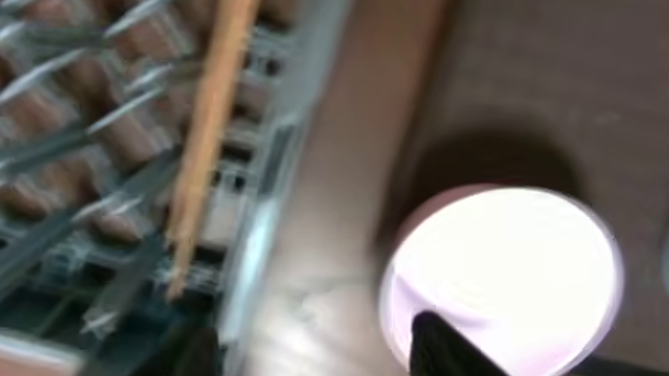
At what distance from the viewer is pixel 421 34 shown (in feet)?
0.812

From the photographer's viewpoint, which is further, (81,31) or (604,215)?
(604,215)

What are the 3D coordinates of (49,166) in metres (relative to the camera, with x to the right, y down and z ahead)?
(-0.167, -0.013, 0.253)

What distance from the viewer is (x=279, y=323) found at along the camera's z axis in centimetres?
29.8

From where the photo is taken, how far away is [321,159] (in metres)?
0.266

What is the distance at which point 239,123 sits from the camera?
0.248m

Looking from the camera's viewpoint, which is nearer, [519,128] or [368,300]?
[519,128]

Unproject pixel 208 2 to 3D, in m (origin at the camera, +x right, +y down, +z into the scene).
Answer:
(-0.067, -0.098, 0.232)

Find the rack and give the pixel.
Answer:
(18, 138)

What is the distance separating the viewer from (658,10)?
0.248 metres

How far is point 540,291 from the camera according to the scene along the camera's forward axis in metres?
0.274

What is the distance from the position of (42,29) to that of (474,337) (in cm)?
30.6

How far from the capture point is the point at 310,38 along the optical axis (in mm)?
235

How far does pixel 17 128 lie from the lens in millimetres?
248

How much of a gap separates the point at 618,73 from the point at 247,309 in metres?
0.259

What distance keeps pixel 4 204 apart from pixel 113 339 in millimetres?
109

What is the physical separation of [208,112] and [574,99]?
0.674 ft
